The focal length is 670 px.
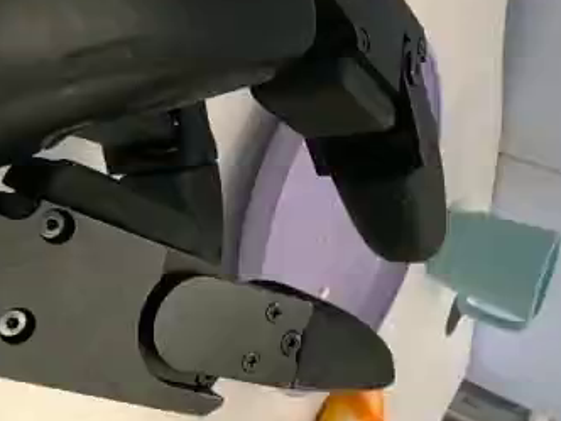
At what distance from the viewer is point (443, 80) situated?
1.602ft

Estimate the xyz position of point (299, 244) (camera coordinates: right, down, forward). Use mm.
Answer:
(11, 18, 356)

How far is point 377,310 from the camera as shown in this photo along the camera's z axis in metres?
0.43

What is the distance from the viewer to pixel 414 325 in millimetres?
608

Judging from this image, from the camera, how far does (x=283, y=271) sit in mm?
348

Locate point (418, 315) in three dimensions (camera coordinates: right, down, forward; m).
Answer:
(0.128, 0.098, 0.610)

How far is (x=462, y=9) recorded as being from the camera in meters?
0.48

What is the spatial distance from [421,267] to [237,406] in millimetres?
270

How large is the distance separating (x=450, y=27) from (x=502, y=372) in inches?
22.38

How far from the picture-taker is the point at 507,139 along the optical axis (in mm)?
669

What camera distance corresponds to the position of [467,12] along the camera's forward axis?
488 millimetres

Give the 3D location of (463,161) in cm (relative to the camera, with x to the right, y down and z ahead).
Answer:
(16.5, -4.4, 59.0)

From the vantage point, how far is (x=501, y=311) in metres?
0.59

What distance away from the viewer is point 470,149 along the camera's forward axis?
600mm
